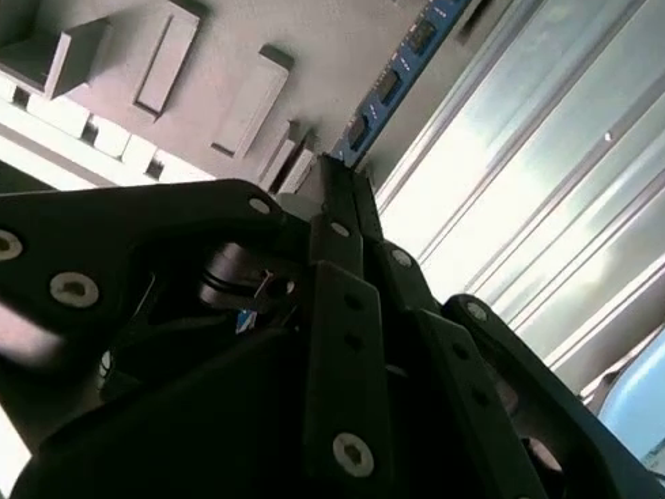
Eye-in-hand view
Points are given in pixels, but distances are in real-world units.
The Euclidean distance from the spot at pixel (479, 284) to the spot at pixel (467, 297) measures 20.7 cm.
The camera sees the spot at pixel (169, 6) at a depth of 23.5 cm.
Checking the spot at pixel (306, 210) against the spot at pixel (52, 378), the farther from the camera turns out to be the spot at pixel (306, 210).
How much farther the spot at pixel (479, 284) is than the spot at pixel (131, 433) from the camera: 26.8 cm.
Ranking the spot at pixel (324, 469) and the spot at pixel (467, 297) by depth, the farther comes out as the spot at pixel (467, 297).
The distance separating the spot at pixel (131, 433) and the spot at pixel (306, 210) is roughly 8.0 cm.
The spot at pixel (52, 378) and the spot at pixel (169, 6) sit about 21.1 cm from each other.
